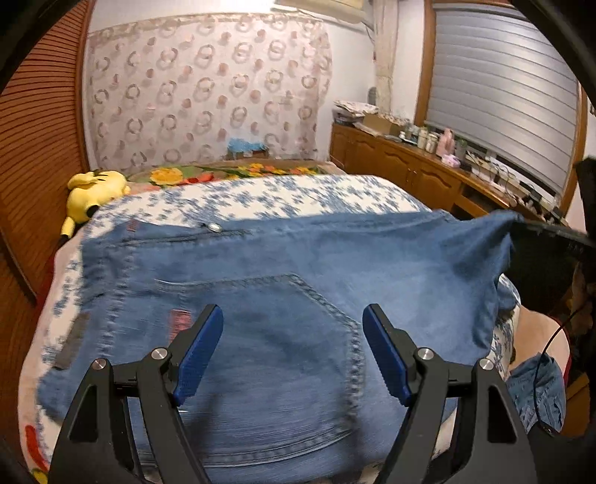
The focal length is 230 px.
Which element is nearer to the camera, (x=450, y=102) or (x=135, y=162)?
(x=450, y=102)

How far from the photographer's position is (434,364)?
62mm

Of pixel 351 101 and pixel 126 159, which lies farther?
pixel 351 101

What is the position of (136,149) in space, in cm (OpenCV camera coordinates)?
(-133.5, -87.4, 151.0)

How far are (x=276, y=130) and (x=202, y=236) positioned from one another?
1.998m

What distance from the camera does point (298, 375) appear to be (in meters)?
0.139

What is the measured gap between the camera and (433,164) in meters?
1.151

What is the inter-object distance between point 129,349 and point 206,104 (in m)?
2.012

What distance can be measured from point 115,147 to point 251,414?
2211mm

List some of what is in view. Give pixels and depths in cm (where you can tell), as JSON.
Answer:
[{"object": "wooden cabinet", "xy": [421, 175], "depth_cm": 125.8}, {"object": "blue denim pants", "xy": [298, 298], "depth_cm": 18.8}, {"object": "yellow plush toy", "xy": [95, 189]}]

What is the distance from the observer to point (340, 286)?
209mm

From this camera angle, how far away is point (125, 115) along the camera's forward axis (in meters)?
1.291

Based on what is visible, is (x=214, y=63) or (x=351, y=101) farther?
(x=351, y=101)

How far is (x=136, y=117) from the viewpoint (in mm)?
1350

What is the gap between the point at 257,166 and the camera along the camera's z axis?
1293 millimetres

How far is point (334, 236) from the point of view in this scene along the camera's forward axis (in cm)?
26.7

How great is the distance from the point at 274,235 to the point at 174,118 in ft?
6.290

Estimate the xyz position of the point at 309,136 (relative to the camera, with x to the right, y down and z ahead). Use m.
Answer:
(0.172, -1.105, 2.025)
